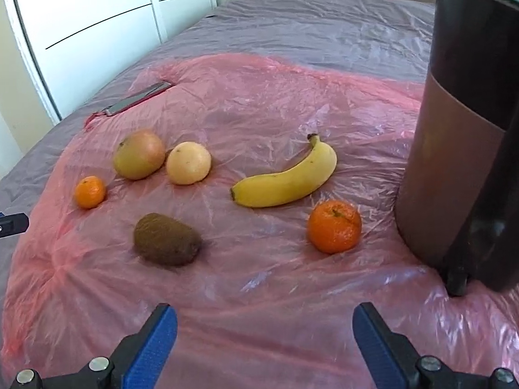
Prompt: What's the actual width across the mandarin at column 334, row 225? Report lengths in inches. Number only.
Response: 1.9

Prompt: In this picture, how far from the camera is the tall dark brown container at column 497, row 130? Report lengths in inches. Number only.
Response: 4.4

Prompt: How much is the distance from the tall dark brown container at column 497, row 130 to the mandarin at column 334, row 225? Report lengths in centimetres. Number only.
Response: 15.0

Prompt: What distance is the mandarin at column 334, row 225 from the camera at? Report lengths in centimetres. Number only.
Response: 23.1

